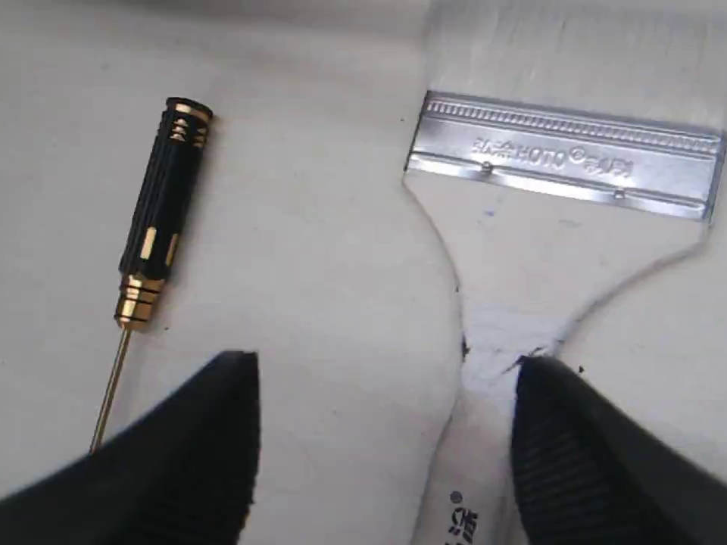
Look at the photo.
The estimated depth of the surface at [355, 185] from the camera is 9 in.
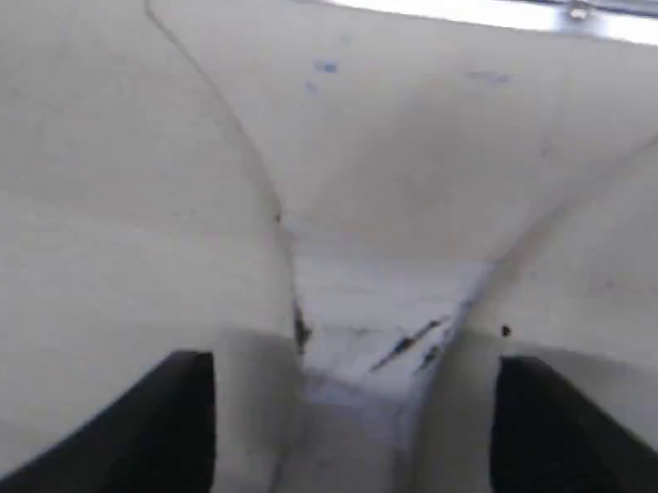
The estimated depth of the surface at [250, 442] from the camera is 6 in.
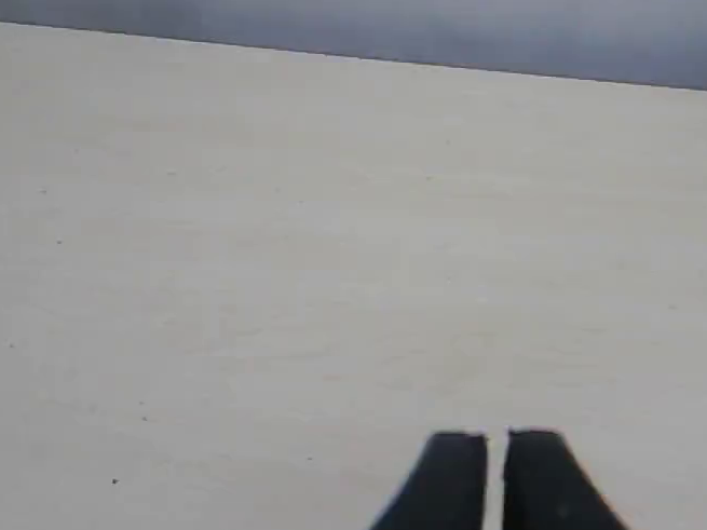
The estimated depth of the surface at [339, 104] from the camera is 24 in.
